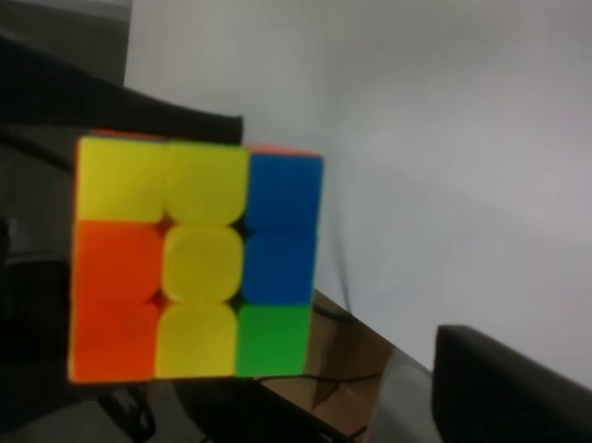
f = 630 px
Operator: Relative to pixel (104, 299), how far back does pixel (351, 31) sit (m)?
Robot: 0.362 m
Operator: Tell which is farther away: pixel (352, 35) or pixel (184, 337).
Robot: Pixel (352, 35)
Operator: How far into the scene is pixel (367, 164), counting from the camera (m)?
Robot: 0.475 m
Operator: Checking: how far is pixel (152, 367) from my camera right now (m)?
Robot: 0.131 m
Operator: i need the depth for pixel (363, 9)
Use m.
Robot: 0.476 m
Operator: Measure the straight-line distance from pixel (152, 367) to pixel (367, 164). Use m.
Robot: 0.362 m
